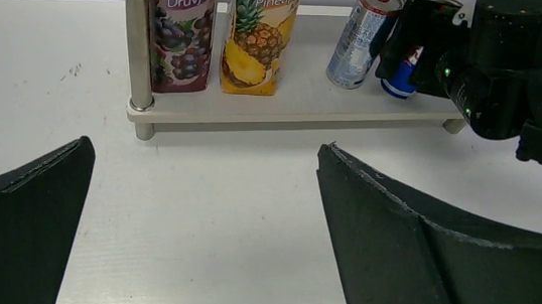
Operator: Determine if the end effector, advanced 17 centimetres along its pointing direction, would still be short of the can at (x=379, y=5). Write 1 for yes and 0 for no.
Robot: 1
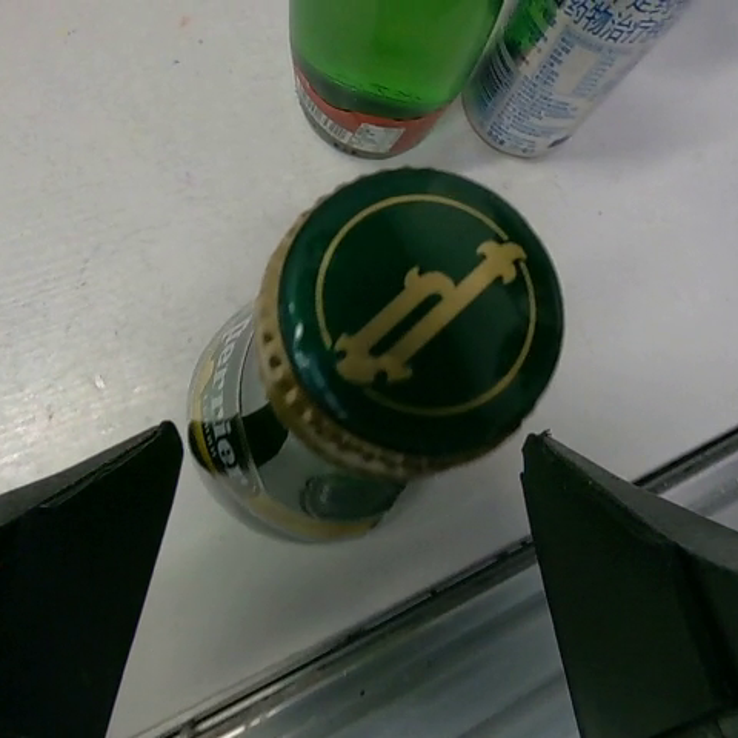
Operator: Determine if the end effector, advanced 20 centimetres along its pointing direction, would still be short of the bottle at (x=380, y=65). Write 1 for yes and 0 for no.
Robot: 0
